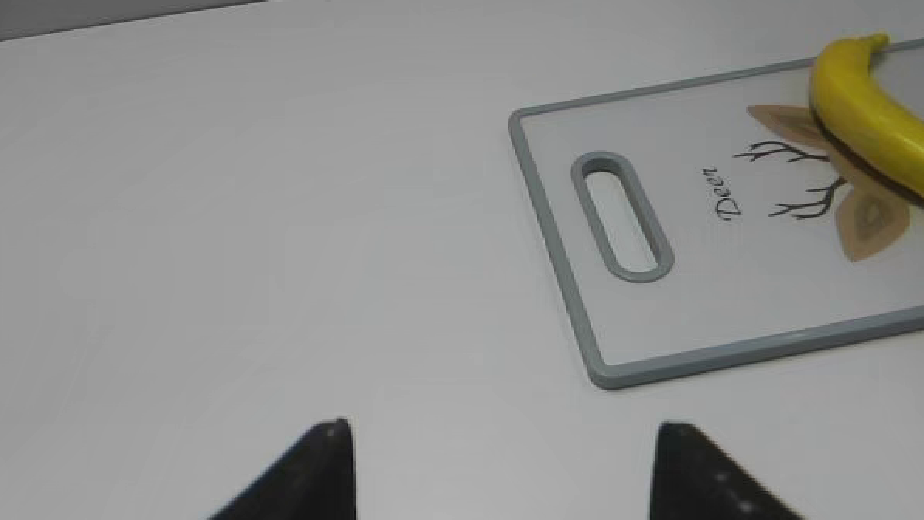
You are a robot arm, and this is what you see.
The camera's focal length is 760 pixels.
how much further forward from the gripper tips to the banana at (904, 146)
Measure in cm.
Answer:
About 34.2 cm.
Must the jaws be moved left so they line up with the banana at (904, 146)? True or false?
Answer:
false
